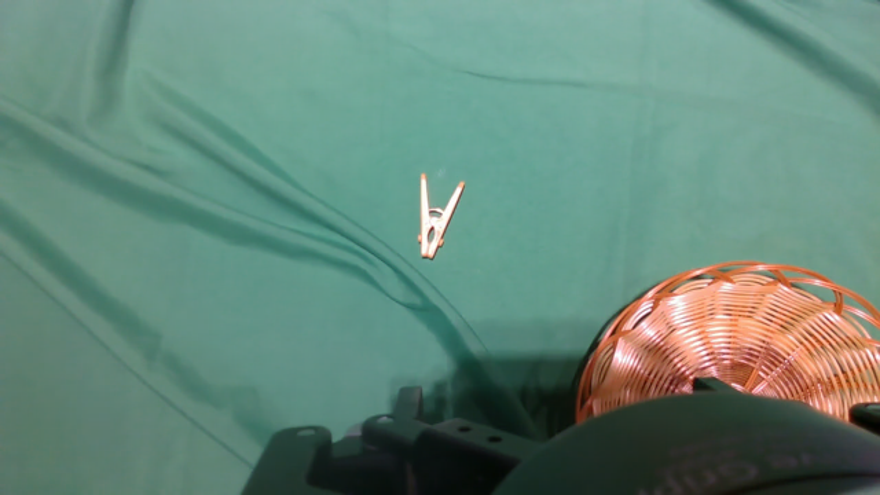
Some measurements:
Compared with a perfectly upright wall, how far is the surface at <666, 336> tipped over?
74 deg

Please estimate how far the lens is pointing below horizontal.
89 deg

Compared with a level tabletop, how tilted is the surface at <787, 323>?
25 deg

